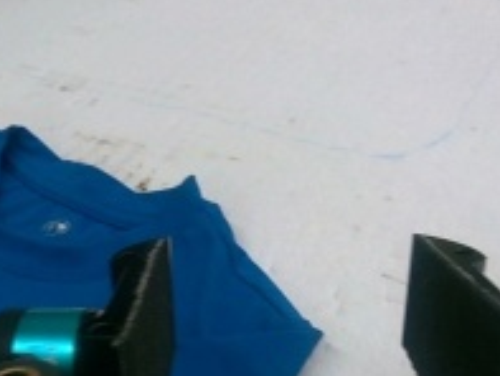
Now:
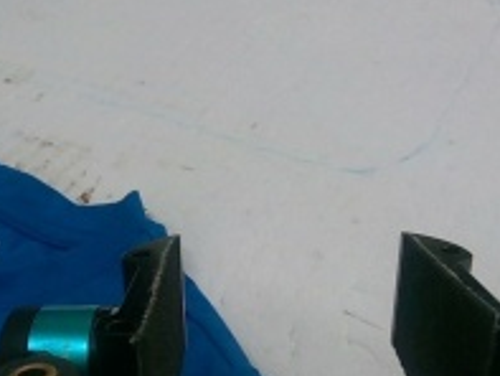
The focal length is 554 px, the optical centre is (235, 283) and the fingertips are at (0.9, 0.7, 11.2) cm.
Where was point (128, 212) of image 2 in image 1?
[185, 194]
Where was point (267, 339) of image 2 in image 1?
[315, 299]
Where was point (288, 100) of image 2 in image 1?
[322, 97]
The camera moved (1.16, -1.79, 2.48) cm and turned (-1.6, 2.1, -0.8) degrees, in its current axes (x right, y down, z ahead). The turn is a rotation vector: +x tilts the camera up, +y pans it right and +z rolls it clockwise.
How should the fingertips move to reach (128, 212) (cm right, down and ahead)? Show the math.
In image 1: (185, 194)
Lens distortion: small
With the camera's turn undone = (185, 194) rotated by (1.6, -2.1, 0.8) degrees = (166, 177)
Disparity in x = 166 - 128 = 38 px
Pixels from centre = 166 - 235 = -69 px
Depth = (focal length * move right - pixels from centre * move ahead) / disparity = (554 * 1.16 - (-69) * 2.48) / 38 = (642.64 - (-171.12)) / 38 = 813.76 / 38 = 21.4 cm
Right of the camera = (x - centre x) * depth / focal length = (128 - 235) * 21.4 / 554 = -4.1 cm
Down from the camera = (y - centre y) * depth / focal length = (212 - 283) * 21.4 / 554 = -2.7 cm
From the fingertips = (right, down, depth) - fingertips = (-4.1, -2.7, 21.4) - (0.9, 0.7, 11.2) = (-5.0, -3.4, 10.2) cm
Would the fingertips close on that exact spot? no
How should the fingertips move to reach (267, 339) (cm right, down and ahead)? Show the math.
In image 1: (315, 299)
Lens distortion: small
With the camera's turn undone = (315, 299) rotated by (1.6, -2.1, 0.8) degrees = (294, 284)
Disparity in y = 284 - 339 = -55 px
Pixels from centre = 284 - 283 = 1 px
Depth = (focal length * move down - pixels from centre * move ahead) / disparity = (554 * (-1.79) - 1 * 2.48) / (-55) = (-991.66 - 2.48) / (-55) = -994.14 / (-55) = 18.1 cm
Right of the camera = (x - centre x) * depth / focal length = (267 - 235) * 18.1 / 554 = 1.0 cm
Down from the camera = (y - centre y) * depth / focal length = (339 - 283) * 18.1 / 554 = 1.8 cm
From the fingertips = (right, down, depth) - fingertips = (1.0, 1.8, 18.1) - (0.9, 0.7, 11.2) = (0.1, 1.1, 6.9) cm
Would the fingertips close on that exact spot? no
